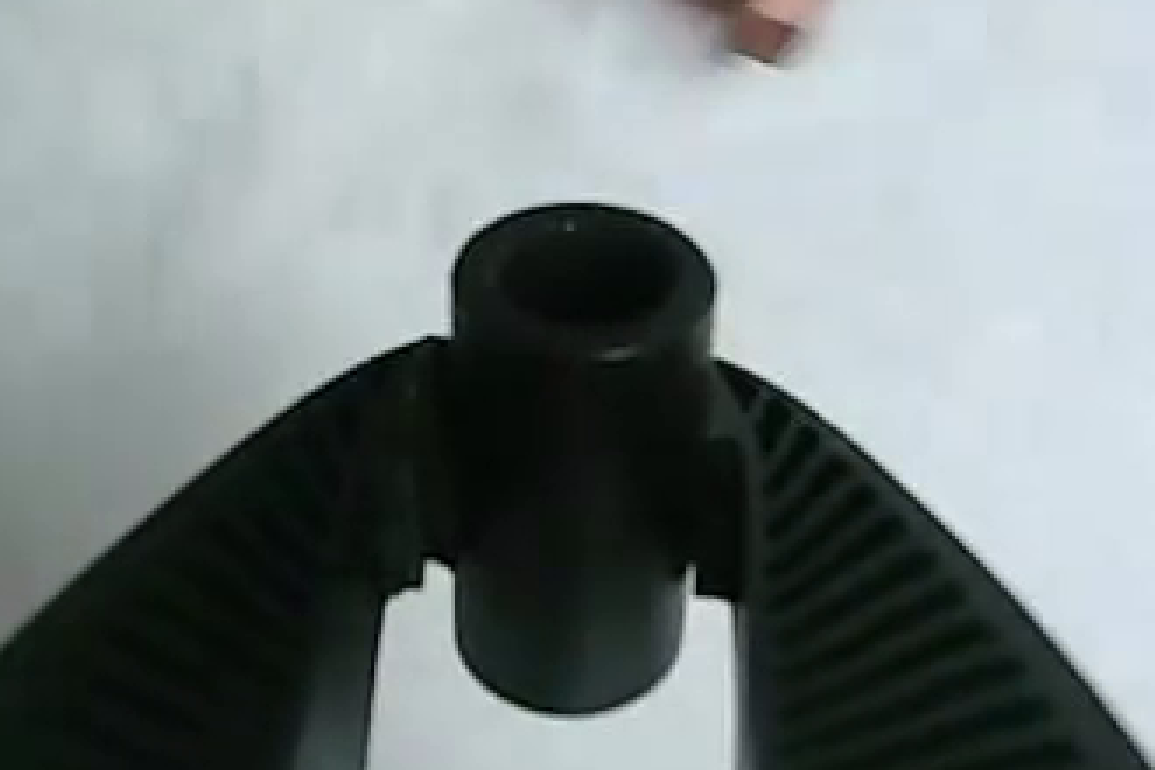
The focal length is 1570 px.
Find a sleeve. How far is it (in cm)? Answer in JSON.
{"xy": [579, 509], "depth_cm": 12.2}
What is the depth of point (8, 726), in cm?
8.9
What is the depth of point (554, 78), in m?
0.205
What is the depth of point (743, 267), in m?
0.213
